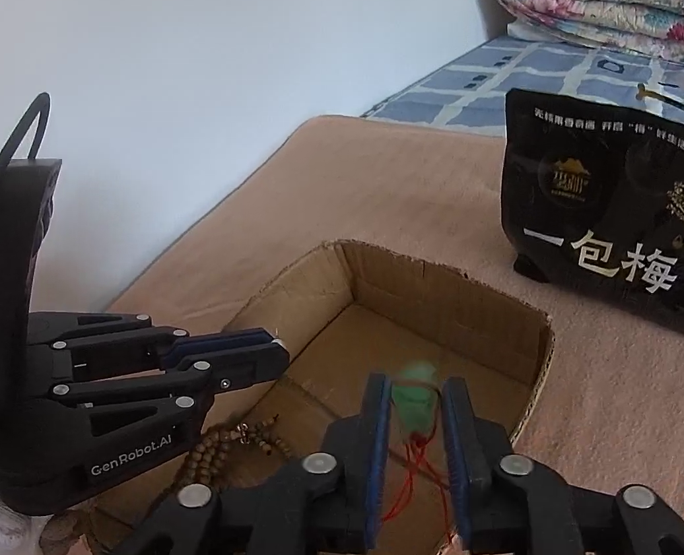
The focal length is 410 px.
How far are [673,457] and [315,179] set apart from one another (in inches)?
17.61

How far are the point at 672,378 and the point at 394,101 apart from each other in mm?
613

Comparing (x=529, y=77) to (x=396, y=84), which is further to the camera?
(x=396, y=84)

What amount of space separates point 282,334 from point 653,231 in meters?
0.252

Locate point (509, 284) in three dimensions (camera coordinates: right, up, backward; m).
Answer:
(0.126, -0.005, -0.289)

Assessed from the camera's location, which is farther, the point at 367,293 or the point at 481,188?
the point at 481,188

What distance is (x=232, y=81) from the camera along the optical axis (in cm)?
47.2

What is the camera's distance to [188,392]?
0.147 meters

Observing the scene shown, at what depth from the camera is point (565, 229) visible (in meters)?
0.237

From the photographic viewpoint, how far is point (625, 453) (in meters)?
0.173

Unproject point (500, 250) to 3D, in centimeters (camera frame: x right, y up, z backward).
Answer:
(13.0, 2.3, -31.7)

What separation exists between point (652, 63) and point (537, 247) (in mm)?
754

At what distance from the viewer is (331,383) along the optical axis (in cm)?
26.6

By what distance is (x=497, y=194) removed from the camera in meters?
0.372

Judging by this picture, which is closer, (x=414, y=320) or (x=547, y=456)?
(x=547, y=456)

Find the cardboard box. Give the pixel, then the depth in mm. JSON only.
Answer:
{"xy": [459, 310], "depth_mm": 234}

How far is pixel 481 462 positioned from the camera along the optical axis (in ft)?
0.238

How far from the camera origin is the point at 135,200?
430mm

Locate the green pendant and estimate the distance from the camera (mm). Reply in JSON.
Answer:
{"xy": [414, 402], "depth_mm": 117}
